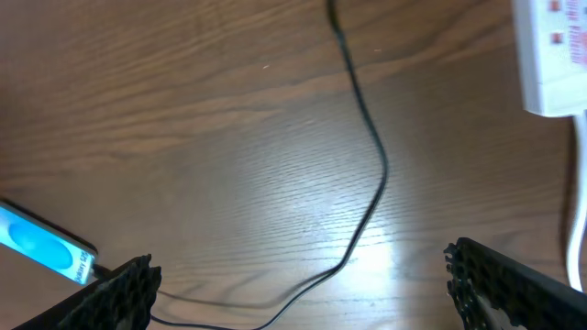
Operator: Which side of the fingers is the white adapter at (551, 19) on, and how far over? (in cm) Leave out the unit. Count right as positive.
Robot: +18.1
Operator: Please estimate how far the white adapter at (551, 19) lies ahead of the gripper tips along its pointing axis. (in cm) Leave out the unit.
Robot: 15.9
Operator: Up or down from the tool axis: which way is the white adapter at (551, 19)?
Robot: up
